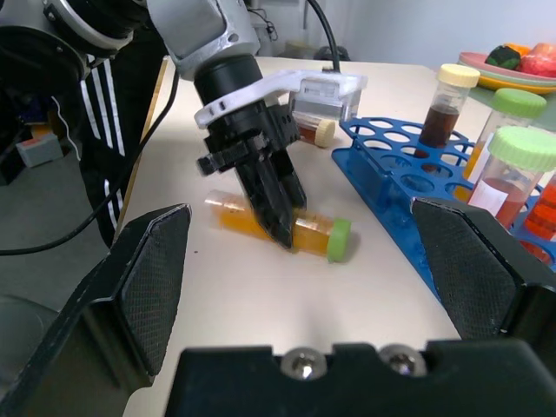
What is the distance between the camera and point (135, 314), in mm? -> 65 mm
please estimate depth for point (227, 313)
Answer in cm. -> 22.1 cm
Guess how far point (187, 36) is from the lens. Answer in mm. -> 216 mm
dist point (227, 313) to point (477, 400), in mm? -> 193 mm
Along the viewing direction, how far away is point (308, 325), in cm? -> 21.7 cm
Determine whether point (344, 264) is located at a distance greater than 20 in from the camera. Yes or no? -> no
